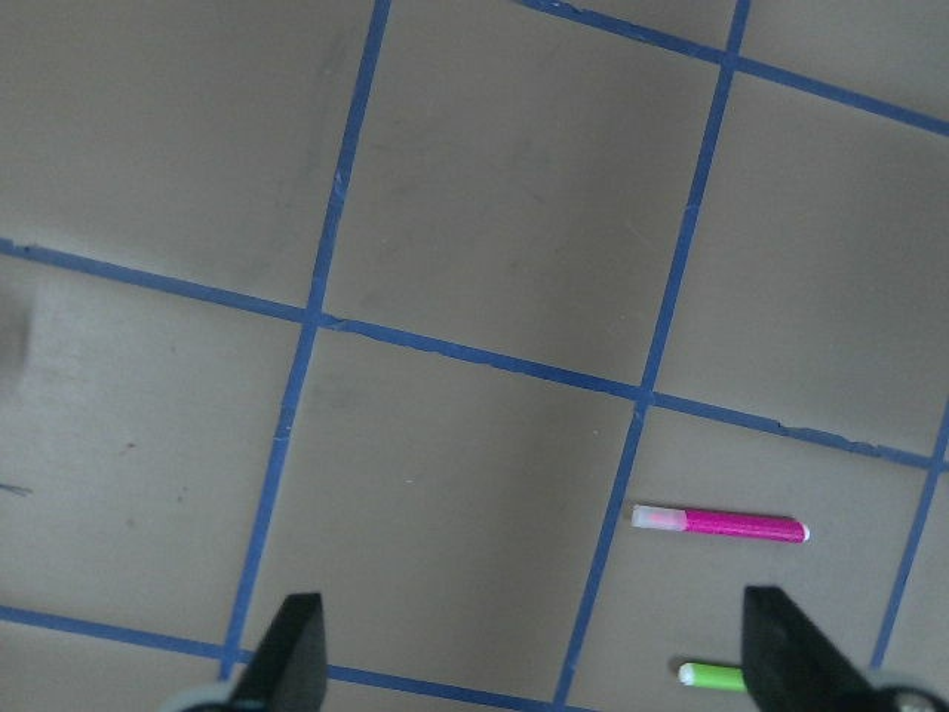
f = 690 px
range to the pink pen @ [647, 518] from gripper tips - 356 millimetres
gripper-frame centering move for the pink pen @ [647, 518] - right: 108 millimetres and down: 95 millimetres
